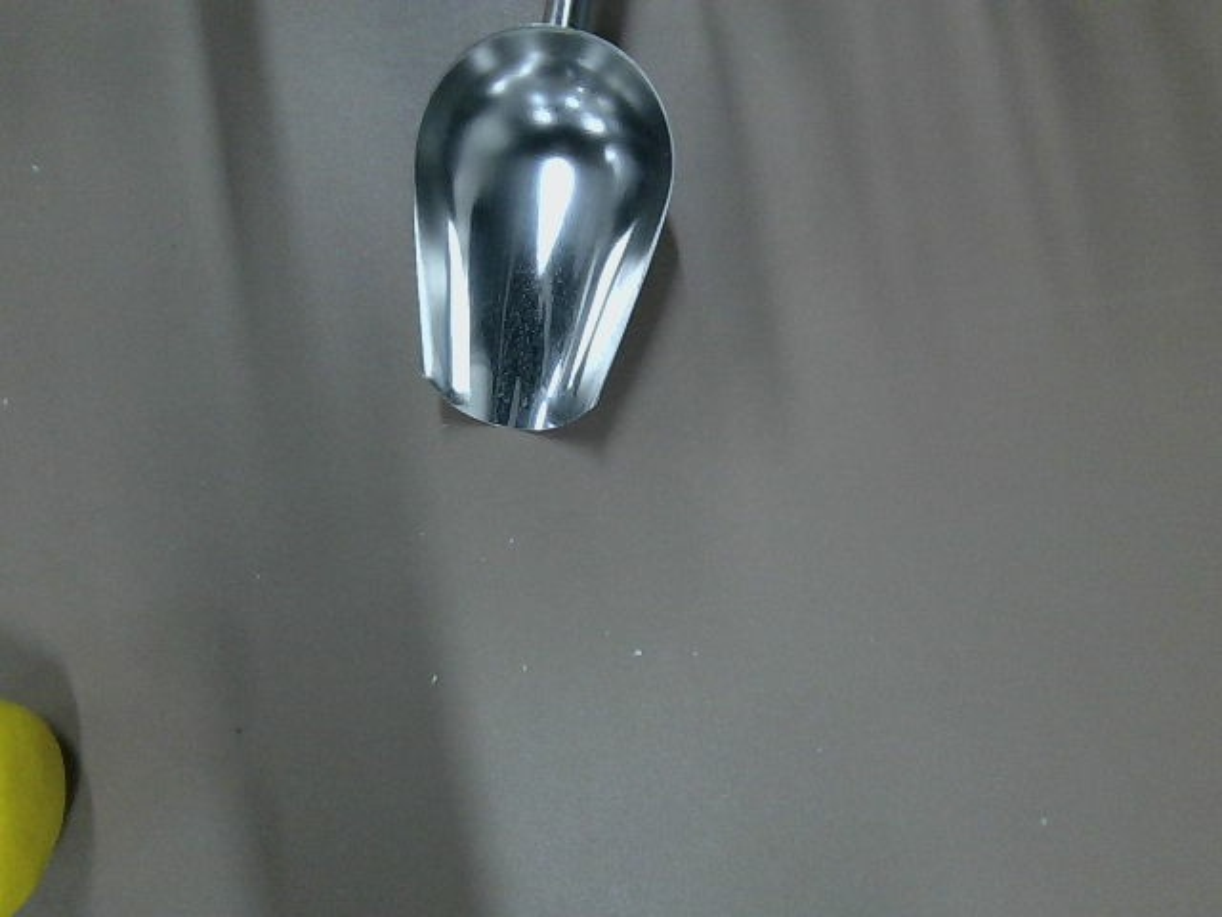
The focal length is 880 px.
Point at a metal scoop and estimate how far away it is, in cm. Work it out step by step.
Position in the image: (545, 170)
Edge pixels: (415, 210), (663, 218)
Apparent size = sqrt((663 - 415)^2 + (218 - 210)^2) = 248 px
Real size ≈ 9.4 cm
Distance = focal length * real size / apparent size = 880 * 9.4 / 248 = 33.4 cm
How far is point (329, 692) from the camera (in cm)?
35.2
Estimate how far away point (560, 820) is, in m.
0.35
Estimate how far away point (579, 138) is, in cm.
33.1
